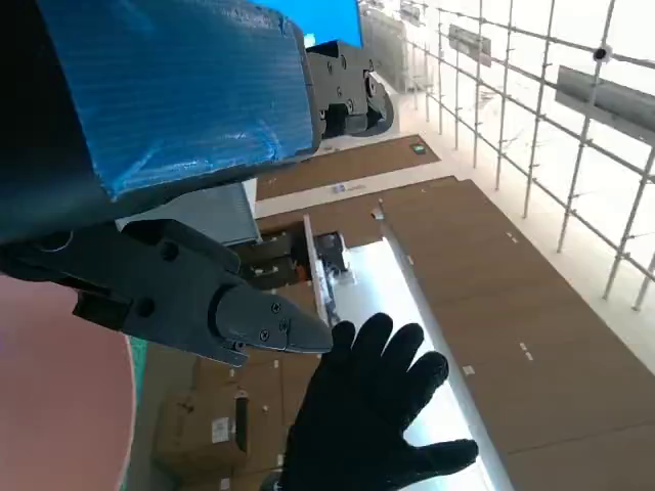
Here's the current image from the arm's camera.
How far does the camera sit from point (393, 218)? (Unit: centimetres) I'd estimate 324.3cm.
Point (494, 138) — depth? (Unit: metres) 3.798m.
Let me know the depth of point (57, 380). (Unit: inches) I'd estimate 11.5in.
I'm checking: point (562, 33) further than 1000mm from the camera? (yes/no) Yes
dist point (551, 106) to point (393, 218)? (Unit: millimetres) That's roughly 1475mm.
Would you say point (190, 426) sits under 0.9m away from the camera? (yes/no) No
